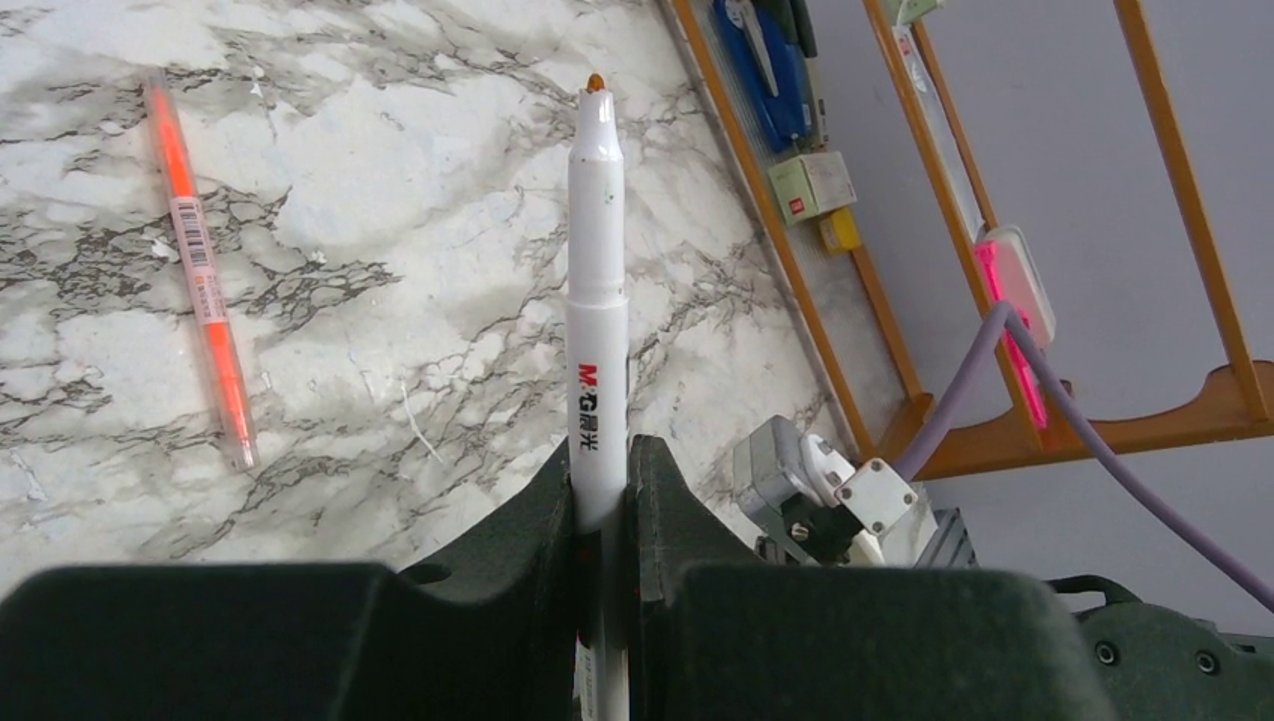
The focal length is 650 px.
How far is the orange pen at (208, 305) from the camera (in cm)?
24.4
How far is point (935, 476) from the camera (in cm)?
56.7
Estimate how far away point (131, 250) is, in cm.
22.7
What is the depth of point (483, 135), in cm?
36.5
